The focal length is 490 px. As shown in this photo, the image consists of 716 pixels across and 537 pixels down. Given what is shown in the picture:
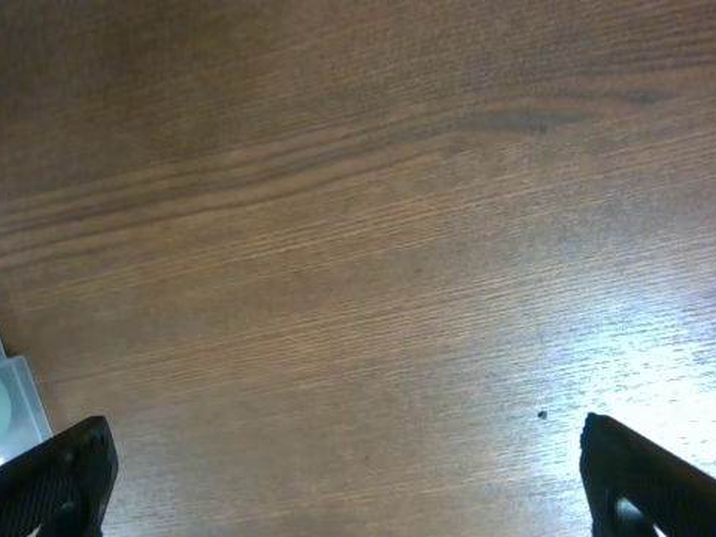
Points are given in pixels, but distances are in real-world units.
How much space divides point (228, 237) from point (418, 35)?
0.451ft

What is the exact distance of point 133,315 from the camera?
26.2 cm

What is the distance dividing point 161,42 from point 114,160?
65 millimetres

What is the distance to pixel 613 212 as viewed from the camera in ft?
0.800

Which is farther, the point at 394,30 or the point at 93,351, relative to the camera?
the point at 93,351

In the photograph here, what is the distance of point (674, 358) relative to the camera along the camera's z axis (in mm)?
256

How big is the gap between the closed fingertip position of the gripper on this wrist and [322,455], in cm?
19.3

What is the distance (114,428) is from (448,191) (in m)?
0.231

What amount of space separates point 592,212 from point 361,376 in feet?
0.475

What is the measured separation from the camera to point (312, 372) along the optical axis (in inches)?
10.40

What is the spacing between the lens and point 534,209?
0.245 meters

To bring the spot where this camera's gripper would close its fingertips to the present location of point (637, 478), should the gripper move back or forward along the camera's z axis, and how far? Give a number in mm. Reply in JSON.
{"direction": "back", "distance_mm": 18}

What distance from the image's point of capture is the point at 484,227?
247 mm

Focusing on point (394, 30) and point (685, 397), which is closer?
point (394, 30)

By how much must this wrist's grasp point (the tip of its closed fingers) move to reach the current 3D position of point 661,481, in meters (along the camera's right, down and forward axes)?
(0.049, -0.003, -0.022)

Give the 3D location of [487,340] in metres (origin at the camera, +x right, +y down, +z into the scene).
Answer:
(0.067, 0.038, 0.258)

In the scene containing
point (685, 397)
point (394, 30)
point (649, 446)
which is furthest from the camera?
point (685, 397)

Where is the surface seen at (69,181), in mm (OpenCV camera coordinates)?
(-154, -47, 250)

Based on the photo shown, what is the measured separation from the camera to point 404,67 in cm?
23.5

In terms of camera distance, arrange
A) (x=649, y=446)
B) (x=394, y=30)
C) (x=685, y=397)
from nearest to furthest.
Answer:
(x=649, y=446)
(x=394, y=30)
(x=685, y=397)

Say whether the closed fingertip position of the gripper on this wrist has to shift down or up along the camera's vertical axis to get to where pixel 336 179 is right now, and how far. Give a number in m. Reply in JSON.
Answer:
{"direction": "up", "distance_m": 0.080}

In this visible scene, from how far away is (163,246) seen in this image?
254mm

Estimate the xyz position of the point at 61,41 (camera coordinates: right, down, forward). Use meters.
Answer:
(-0.151, -0.116, 0.237)

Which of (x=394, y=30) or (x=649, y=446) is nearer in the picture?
(x=649, y=446)

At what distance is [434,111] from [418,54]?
1.10 inches

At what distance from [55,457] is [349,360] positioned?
191mm

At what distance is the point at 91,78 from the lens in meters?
0.240
